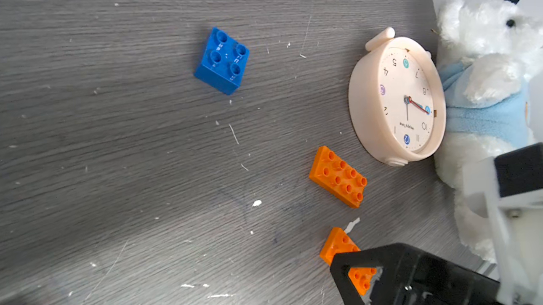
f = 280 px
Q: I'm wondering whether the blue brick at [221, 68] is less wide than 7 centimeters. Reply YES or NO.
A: YES
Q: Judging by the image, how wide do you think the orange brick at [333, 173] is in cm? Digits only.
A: 3.1
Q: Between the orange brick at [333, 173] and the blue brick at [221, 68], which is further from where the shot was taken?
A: orange brick
